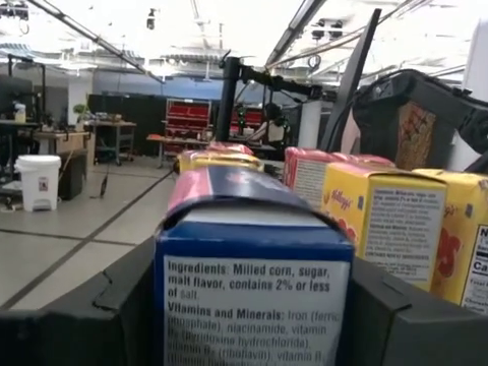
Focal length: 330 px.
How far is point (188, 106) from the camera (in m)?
5.898
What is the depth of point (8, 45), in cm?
501.7
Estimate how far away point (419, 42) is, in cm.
442.3
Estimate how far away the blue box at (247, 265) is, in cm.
7.1
